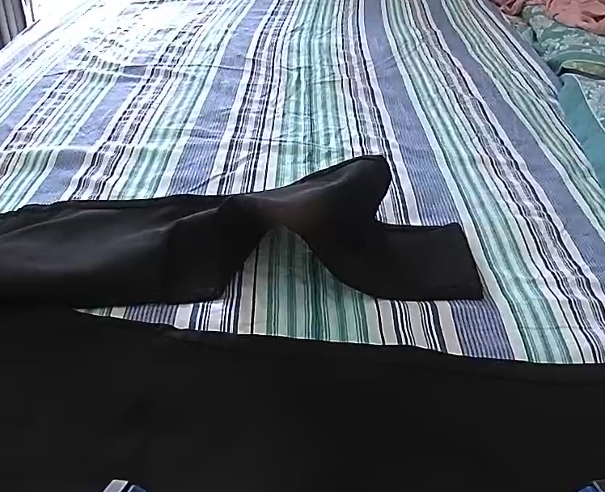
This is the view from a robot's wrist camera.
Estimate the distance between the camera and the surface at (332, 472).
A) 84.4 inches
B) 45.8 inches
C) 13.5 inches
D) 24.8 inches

C

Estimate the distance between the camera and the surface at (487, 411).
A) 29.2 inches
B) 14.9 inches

B

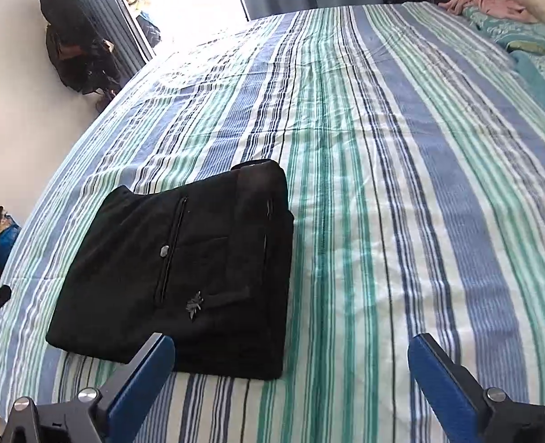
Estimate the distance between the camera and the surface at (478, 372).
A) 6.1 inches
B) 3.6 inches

A

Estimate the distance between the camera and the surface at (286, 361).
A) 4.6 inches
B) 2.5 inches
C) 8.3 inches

C

